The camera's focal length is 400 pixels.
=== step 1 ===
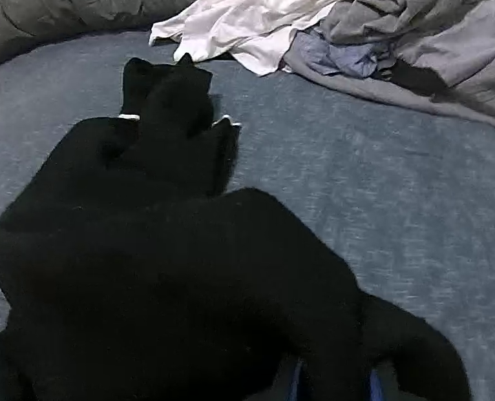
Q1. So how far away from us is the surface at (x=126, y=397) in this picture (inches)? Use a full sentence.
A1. The surface at (x=126, y=397) sits 5.7 inches from the camera.

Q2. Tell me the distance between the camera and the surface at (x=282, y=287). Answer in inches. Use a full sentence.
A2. The surface at (x=282, y=287) appears at a camera distance of 4.6 inches.

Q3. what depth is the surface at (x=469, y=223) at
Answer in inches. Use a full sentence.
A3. Seen from the camera, the surface at (x=469, y=223) lies at a depth of 13.7 inches.

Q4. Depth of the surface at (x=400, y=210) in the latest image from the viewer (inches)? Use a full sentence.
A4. The camera sees the surface at (x=400, y=210) in the latest image at a depth of 14.5 inches.

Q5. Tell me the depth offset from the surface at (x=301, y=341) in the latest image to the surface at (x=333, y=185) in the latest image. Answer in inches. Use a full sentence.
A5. Along the viewing axis, the surface at (x=333, y=185) in the latest image lies beyond the surface at (x=301, y=341) in the latest image by 11.6 inches.

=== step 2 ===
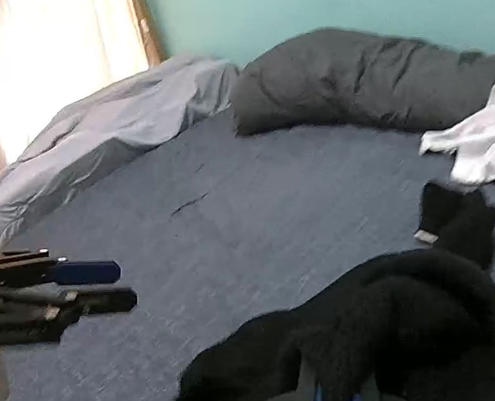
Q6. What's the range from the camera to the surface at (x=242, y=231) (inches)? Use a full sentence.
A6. Measured from the camera, the surface at (x=242, y=231) is 28.6 inches away.

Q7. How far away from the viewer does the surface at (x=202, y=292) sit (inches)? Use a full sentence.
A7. The camera is separated from the surface at (x=202, y=292) by 24.0 inches.

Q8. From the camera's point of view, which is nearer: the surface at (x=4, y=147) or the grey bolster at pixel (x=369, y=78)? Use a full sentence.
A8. Of the surface at (x=4, y=147) and the grey bolster at pixel (x=369, y=78), the shallower in depth is the grey bolster at pixel (x=369, y=78).

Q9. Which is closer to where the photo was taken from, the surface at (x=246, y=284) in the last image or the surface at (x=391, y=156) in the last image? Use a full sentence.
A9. Measured from the camera, the closer of the surface at (x=246, y=284) in the last image and the surface at (x=391, y=156) in the last image is the surface at (x=246, y=284) in the last image.

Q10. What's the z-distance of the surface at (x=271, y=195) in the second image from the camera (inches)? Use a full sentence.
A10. The distance between the lens and the surface at (x=271, y=195) in the second image is 32.1 inches.

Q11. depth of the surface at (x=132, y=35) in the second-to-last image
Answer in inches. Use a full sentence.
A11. The surface at (x=132, y=35) in the second-to-last image has a depth from the camera of 31.8 inches.

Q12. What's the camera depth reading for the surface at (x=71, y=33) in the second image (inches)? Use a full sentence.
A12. The range from the camera to the surface at (x=71, y=33) in the second image is 73.0 inches.

